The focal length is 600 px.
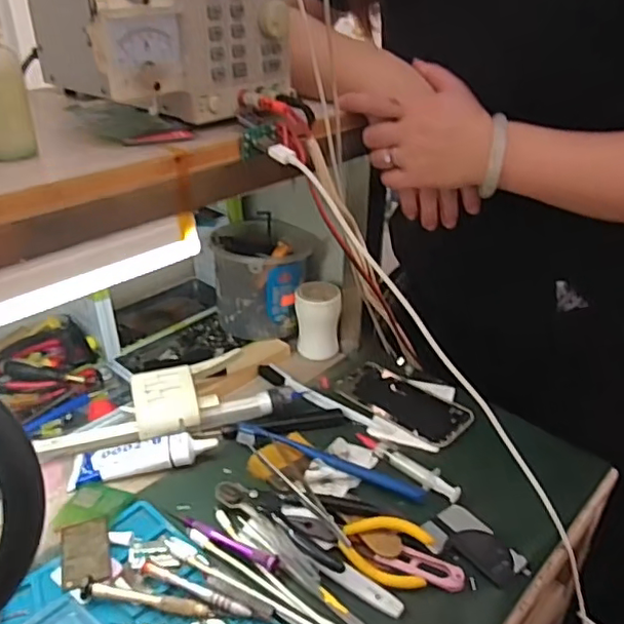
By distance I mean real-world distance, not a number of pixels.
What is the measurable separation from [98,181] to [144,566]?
0.29 metres

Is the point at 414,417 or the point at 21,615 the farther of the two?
the point at 414,417

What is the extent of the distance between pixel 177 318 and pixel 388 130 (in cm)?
41.0

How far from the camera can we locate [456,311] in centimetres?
83.1

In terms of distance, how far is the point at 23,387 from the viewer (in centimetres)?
64.4

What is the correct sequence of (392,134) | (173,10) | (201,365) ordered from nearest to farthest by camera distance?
(173,10), (392,134), (201,365)

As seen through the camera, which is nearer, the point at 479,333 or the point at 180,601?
the point at 180,601

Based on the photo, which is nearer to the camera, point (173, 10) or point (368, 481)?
point (173, 10)

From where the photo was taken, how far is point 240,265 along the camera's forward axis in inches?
27.16

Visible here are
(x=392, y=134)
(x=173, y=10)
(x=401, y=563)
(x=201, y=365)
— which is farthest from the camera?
(x=201, y=365)

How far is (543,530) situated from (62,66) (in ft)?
2.04

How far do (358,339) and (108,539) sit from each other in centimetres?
35.3

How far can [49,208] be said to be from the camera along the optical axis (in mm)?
379

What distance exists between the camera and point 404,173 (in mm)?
544

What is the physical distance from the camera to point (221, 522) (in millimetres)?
507

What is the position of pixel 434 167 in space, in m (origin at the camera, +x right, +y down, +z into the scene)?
(0.109, -0.128, 0.531)

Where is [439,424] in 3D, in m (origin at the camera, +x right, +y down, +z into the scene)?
(0.132, 0.116, 0.618)

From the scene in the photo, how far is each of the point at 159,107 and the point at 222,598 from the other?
39.3 cm

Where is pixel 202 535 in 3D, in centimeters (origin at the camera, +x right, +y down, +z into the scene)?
(-9.1, 18.6, 49.7)

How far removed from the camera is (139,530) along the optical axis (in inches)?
19.62

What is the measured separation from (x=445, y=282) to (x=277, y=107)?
1.403ft

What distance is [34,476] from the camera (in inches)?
8.84

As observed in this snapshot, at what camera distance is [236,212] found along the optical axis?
2.519 ft
